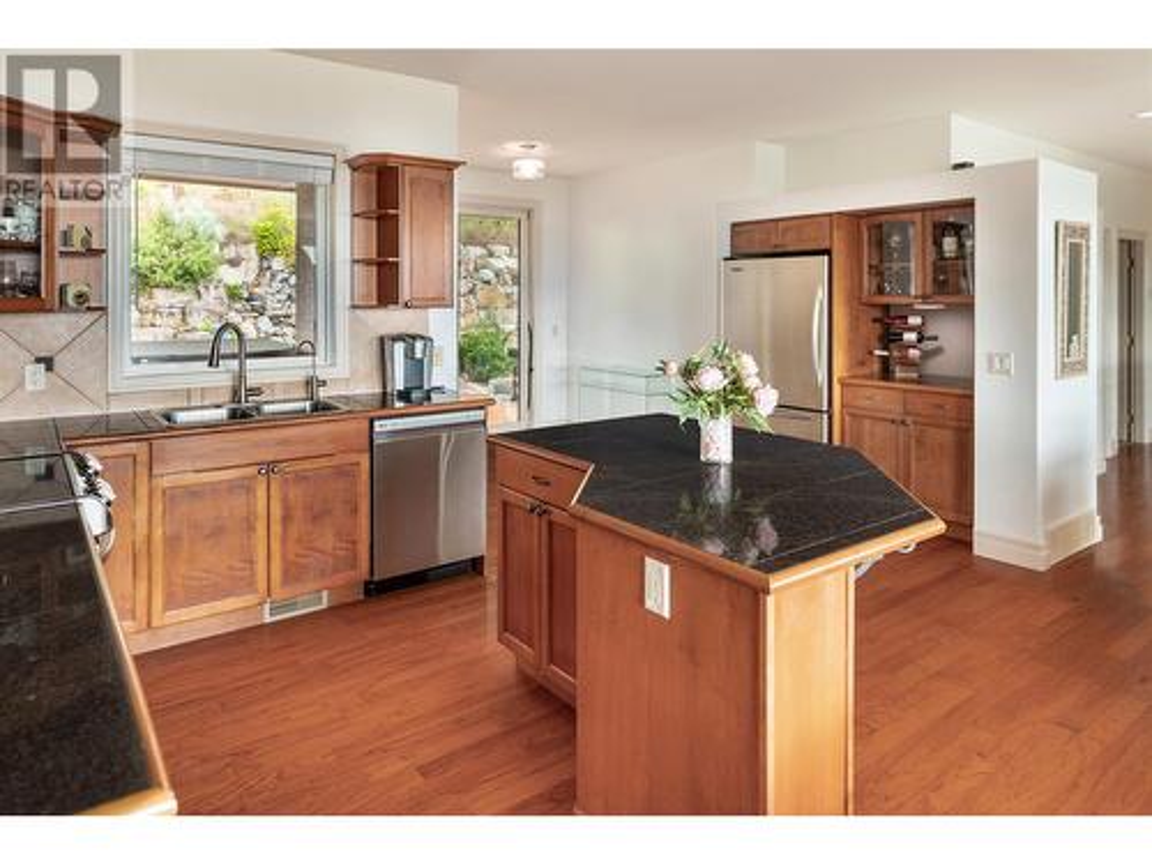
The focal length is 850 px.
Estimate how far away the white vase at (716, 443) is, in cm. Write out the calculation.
Endpoints: (721, 416), (721, 465)
Actual span ≈ 14.9 cm
Span in the image = 465 − 416 = 49 px
Distance from the camera = focal length × actual span / span in the image = 850 × 14.9 / 49 = 258.5 cm
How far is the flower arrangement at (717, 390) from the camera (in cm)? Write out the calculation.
Endpoints: (667, 393), (778, 393)
Actual span ≈ 32.7 cm
Span in the image = 778 − 667 = 111 px
Distance from the camera = focal length × actual span / span in the image = 850 × 32.7 / 111 = 250.4 cm
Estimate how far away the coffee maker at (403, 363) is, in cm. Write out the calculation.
Endpoints: (407, 333), (407, 403)
Actual span ≈ 35.5 cm
Span in the image = 403 − 333 = 70 px
Distance from the camera = focal length × actual span / span in the image = 850 × 35.5 / 70 = 431.1 cm
